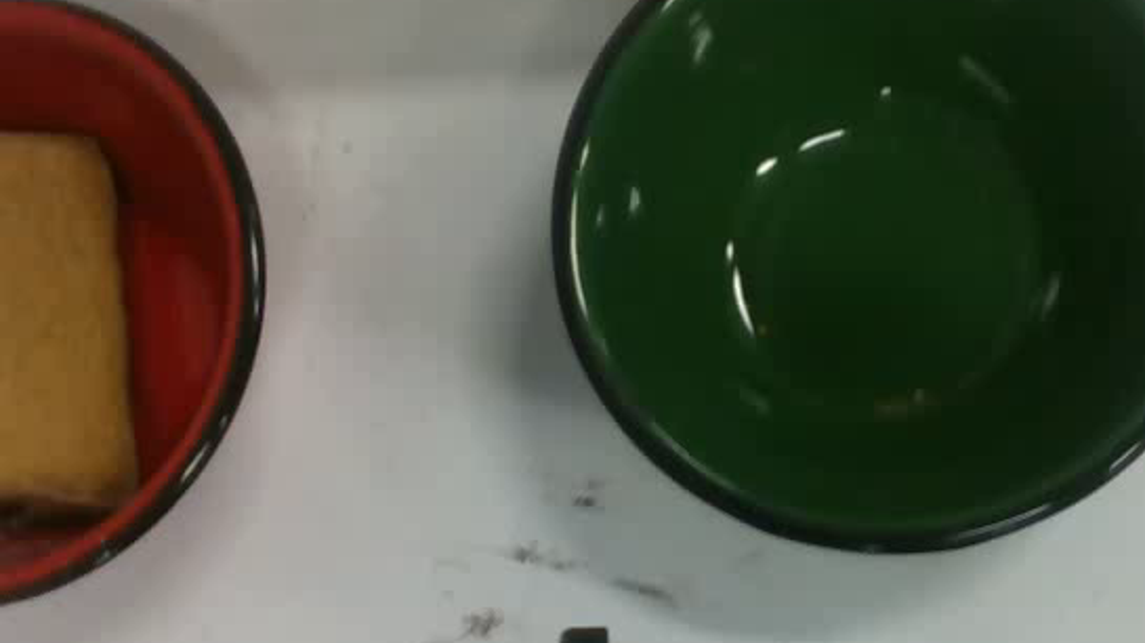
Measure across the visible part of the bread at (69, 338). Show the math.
Physical size ≈ 10.2 cm
Edges: (69, 137), (69, 509)
Size in pixels = 509 - 137 = 372 px
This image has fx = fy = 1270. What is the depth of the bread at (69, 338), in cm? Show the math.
Distance = focal length * physical size / size in pixels = 1270 * 10.2 / 372 = 34.8 cm
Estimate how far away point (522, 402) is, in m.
0.368
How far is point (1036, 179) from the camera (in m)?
0.336
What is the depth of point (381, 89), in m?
0.381
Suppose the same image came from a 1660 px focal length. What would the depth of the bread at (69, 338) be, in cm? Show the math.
Distance = focal length * physical size / size in pixels = 1660 * 10.2 / 372 = 45.5 cm
